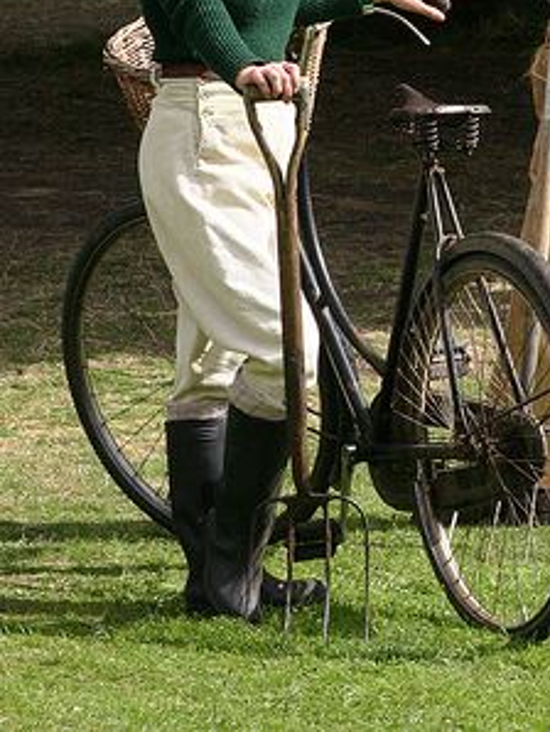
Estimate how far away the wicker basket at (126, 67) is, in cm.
1196.1
